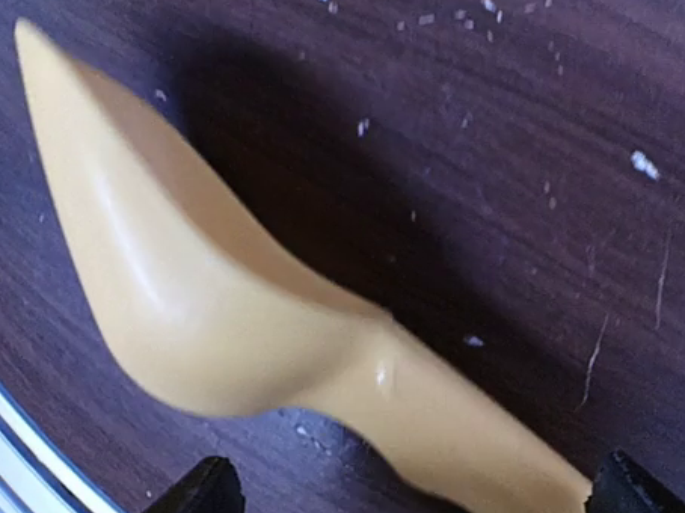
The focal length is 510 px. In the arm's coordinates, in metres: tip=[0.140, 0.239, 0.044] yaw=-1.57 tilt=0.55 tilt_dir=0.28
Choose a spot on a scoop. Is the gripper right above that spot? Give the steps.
Scoop: pixel (215, 320)
Spot straight below the gripper: (429, 449)
Offset right in the picture ≈ -0.038 m
Offset up in the picture ≈ 0.034 m
Picture right, in the arm's axes = (cos(yaw), sin(yaw)) = (cos(-1.57), sin(-1.57)) = (0.001, -1.000)
Picture up, in the arm's axes = (-sin(yaw), cos(yaw)) = (1.000, 0.001)
Move = offset right * picture right + offset up * picture up = -0.038 * (0.001, -1.000) + 0.034 * (1.000, 0.001) = (0.034, 0.038) m
Goal = tip + move = (0.140, 0.239) + (0.034, 0.038) = (0.174, 0.277) m
Length of the move = sqrt(0.034^2 + 0.038^2) = 0.051 m
Lined up (within 0.02 m)? 0.051 >= 0.02, so no
